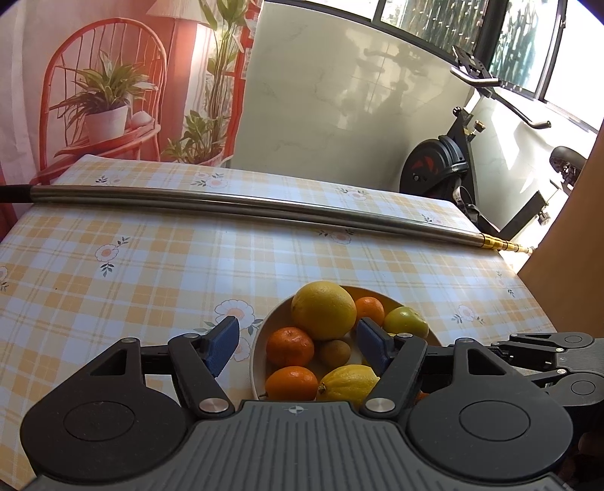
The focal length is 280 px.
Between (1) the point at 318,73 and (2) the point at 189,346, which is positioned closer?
(2) the point at 189,346

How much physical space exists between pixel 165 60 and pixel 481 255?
3.114 feet

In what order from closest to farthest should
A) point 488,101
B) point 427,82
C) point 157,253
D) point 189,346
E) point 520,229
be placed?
point 189,346, point 157,253, point 520,229, point 488,101, point 427,82

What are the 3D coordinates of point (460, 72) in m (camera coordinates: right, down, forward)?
(0.619, -0.691, 0.765)

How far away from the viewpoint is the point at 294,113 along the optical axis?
130.7 centimetres

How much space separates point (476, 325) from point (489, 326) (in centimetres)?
2.8

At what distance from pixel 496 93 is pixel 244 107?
4.064ft

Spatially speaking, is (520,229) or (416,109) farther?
(416,109)

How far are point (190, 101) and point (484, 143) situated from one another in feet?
4.566

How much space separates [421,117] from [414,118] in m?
0.044

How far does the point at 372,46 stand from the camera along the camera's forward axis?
43.68 inches

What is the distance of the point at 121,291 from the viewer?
9.83 inches

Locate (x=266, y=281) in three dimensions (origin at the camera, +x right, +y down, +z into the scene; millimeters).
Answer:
(-34, 30, 312)

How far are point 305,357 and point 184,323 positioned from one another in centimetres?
11.8

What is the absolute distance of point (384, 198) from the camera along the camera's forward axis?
22.17 inches

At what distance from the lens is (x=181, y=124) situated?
0.842m

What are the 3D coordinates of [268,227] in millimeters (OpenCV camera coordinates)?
(-38, -38, 389)

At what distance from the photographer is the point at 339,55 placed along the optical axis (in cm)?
113.2

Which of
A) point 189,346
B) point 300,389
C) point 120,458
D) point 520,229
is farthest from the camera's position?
point 520,229

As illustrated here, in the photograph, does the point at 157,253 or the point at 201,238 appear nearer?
the point at 157,253

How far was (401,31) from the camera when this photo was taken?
1.096 m

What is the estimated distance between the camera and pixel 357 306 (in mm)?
270

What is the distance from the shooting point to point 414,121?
1408 millimetres
